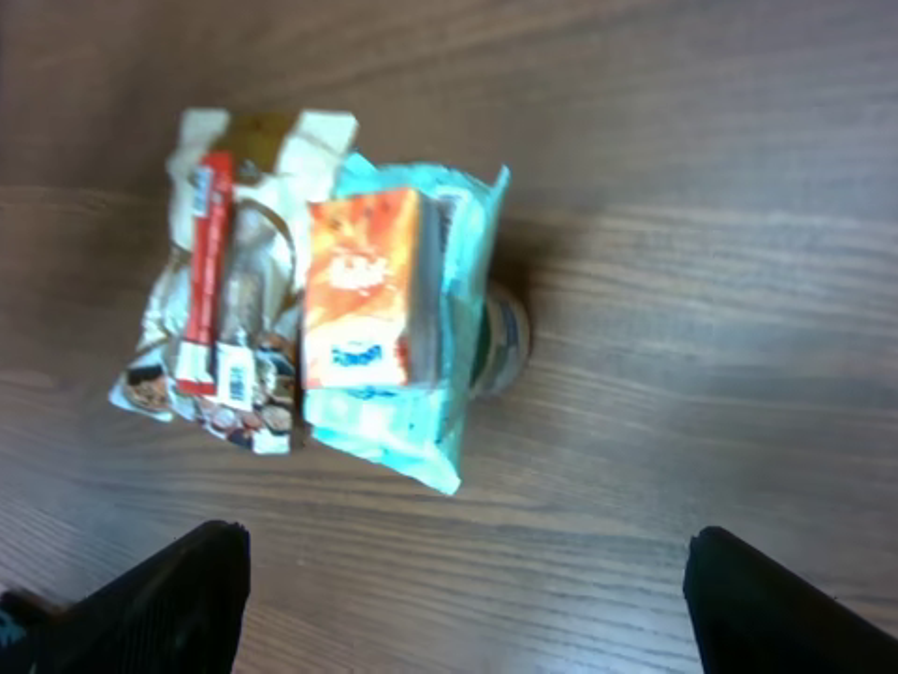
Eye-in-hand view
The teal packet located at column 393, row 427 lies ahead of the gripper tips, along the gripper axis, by 13 centimetres.
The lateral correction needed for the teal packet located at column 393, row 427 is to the left.
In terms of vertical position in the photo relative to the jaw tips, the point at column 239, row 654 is further down.
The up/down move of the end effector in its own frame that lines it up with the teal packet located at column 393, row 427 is 6 centimetres down.
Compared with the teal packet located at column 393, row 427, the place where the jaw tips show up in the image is lower.
